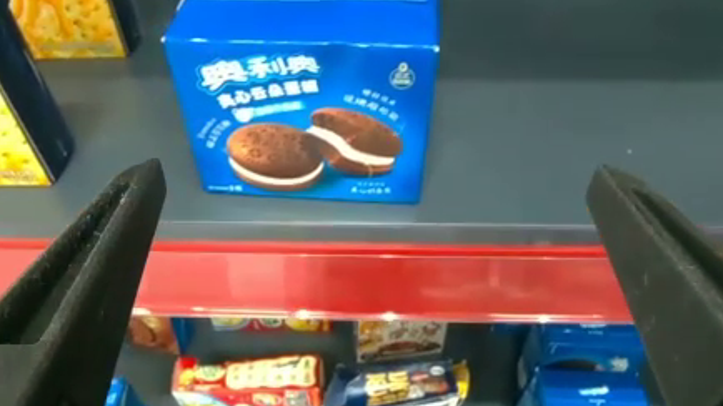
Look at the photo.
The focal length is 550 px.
Query: Find the depth of the blue cookie box seen at (x=322, y=80). Use mm. Digits only.
Result: 225
Query: Tell me the distance from the viewpoint to point (x=442, y=222). Use mm. Digits only.
Result: 264
Query: Compute the norm of the vector from the blue cookie box seen at (x=322, y=80) to point (x=558, y=145). Use mm. Digits only.
Result: 148
Query: Let me know the depth of point (x=527, y=185). Use mm. Digits only.
Result: 283
Query: Of the two, point (x=84, y=60) and point (x=302, y=135), which one is farther back?
Result: point (x=84, y=60)
Query: which of point (x=488, y=358) and point (x=558, y=145) does the camera see from farther away
Result: point (x=488, y=358)
Query: Looking at this photo, what's the depth of point (x=185, y=39) (mm)? Digits only.
Result: 214
